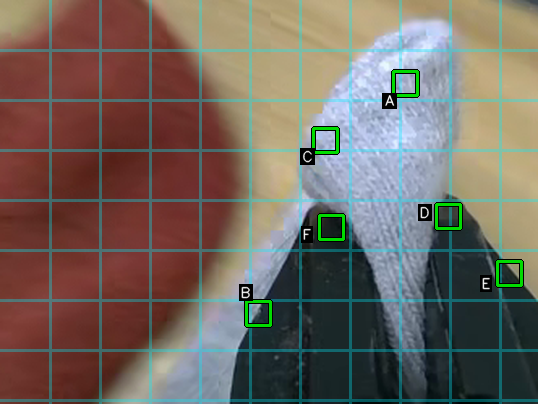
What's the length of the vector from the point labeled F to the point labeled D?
I get 15 millimetres.
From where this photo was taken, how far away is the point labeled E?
About 73 millimetres.
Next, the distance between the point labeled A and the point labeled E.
My estimate is 26 millimetres.
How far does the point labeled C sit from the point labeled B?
Estimated: 22 millimetres.
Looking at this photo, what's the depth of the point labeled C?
That's 78 millimetres.
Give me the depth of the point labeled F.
Somewhere near 78 millimetres.
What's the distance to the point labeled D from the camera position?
Somewhere near 79 millimetres.
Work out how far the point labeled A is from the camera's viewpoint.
Estimated at 77 millimetres.
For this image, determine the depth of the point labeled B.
It's 72 millimetres away.
